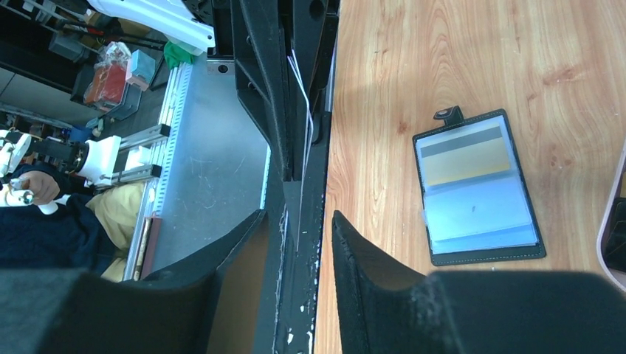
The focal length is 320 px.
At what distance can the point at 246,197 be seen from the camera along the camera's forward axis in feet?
1.858

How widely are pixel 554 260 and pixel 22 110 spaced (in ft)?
16.044

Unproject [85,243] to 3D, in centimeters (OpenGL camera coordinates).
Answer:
(-67.6, -20.4, -94.7)

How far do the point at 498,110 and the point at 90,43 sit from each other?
4.624m

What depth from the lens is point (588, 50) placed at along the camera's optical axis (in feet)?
1.022

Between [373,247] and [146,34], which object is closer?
[373,247]

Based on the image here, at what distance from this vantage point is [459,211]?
328 mm

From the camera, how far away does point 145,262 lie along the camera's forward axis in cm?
69.0

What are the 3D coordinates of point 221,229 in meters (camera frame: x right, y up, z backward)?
(-0.163, -0.101, -0.585)

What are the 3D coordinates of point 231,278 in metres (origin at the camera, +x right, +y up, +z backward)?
(-0.021, -0.028, -0.085)

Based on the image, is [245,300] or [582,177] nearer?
[245,300]

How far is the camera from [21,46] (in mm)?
3329

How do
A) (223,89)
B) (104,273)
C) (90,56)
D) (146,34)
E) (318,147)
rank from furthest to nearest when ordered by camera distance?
(90,56)
(146,34)
(104,273)
(223,89)
(318,147)

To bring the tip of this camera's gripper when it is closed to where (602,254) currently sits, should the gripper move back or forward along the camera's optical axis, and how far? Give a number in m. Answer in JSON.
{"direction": "forward", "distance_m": 0.088}

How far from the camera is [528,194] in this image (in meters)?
0.311

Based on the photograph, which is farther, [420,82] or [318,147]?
[318,147]

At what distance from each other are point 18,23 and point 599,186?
192.27 inches

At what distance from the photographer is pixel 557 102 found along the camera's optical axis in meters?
0.316

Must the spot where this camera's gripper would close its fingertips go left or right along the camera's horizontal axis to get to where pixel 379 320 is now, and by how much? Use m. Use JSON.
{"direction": "right", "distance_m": 0.017}

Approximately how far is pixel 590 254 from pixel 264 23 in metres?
0.323

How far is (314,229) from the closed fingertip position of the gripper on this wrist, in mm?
316

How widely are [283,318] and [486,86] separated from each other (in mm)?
400

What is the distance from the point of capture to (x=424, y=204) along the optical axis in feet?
1.179

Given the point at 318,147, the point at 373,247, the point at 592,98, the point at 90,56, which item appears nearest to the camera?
the point at 373,247

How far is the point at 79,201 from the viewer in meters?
1.020

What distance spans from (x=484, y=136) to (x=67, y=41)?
4626 millimetres

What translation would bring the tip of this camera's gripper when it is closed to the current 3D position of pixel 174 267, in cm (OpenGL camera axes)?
(-2.9, -0.4, 6.7)
